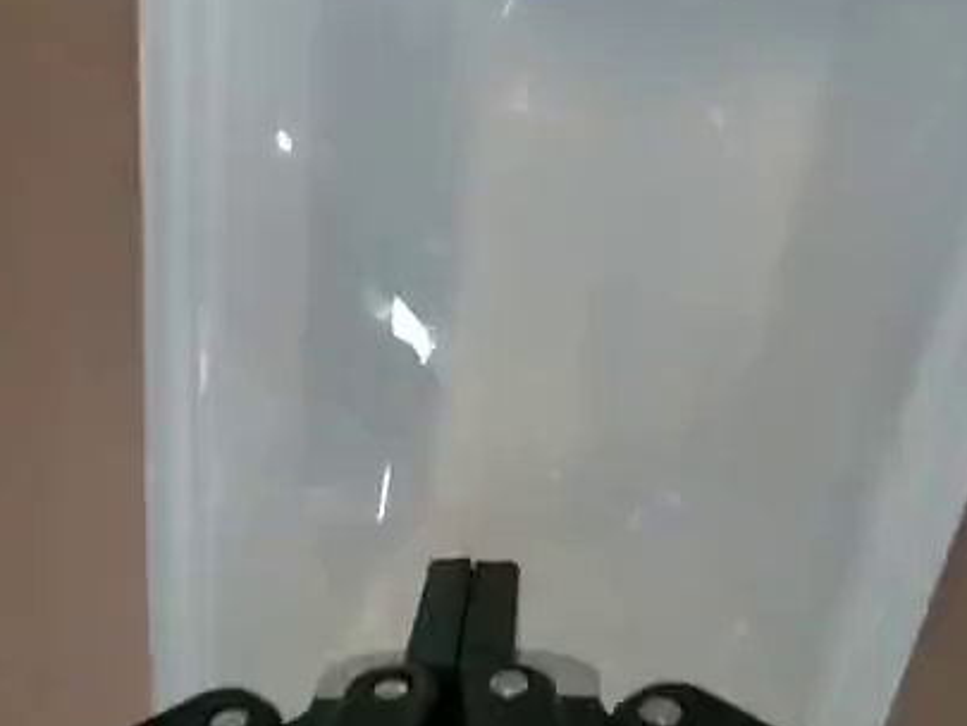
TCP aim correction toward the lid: 28 millimetres right / 56 millimetres up
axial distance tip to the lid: 114 millimetres
